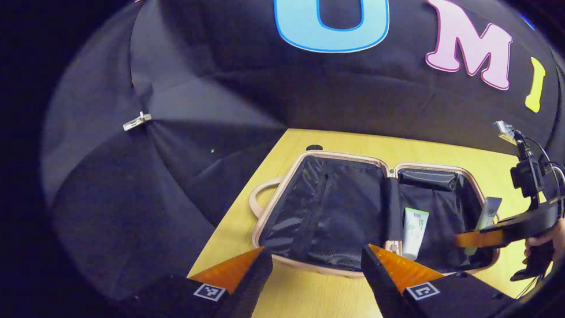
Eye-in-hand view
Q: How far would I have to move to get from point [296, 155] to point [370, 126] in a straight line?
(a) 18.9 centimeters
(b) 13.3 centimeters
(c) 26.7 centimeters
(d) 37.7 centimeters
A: (c)
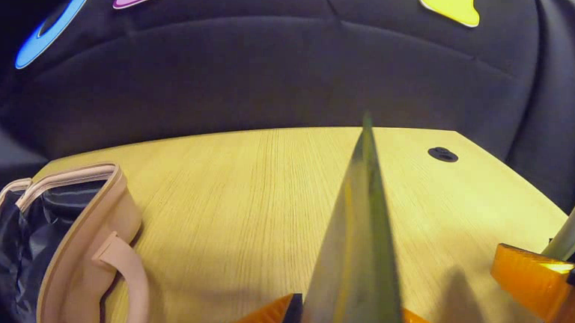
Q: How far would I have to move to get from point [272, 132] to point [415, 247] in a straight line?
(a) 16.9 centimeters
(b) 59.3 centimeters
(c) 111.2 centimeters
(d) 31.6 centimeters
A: (d)
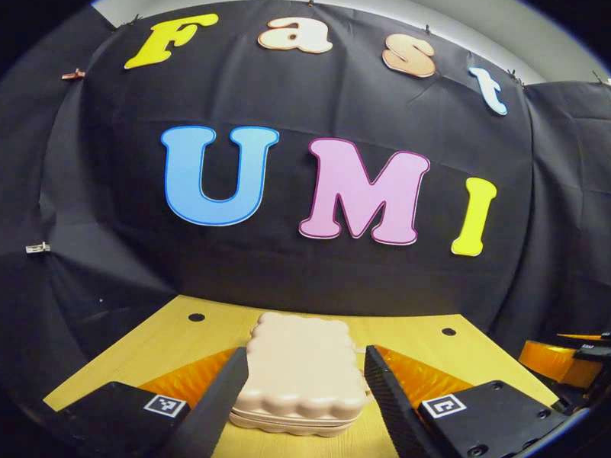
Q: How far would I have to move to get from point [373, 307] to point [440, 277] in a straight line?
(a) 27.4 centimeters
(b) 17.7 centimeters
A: (a)
